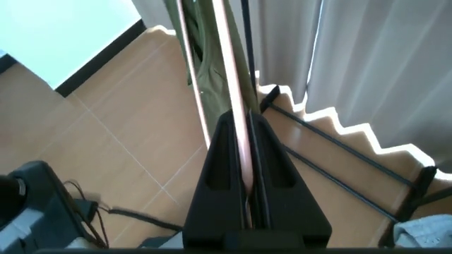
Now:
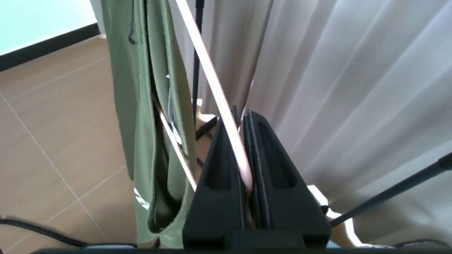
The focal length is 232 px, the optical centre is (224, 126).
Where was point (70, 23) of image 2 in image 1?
[120, 26]
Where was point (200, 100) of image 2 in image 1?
[257, 72]
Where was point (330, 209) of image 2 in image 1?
[439, 171]
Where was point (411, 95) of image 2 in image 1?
out of view
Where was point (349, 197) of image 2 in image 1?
out of view
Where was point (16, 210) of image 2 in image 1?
[118, 201]
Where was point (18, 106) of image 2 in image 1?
[98, 113]
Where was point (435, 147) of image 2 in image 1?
out of view
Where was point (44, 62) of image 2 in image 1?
[108, 68]
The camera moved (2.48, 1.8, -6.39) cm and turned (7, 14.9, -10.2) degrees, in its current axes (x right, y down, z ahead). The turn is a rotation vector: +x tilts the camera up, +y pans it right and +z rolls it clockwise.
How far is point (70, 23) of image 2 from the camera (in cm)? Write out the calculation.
Match in image 1: (120, 26)
Lens distortion: small
Corrected for the turn = (120, 26) rotated by (-7, -14.9, 10.2) degrees = (65, 22)
Disparity in x = 65 - 70 = -5 px, too small to triangulate
Estimated depth: about 165.4 cm
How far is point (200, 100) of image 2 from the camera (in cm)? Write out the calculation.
Match in image 1: (257, 72)
Lens distortion: small
Corrected for the turn = (257, 72) rotated by (-7, -14.9, 10.2) degrees = (203, 103)
Disparity in x = 203 - 200 = 3 px, too small to triangulate
Estimated depth: about 139.0 cm
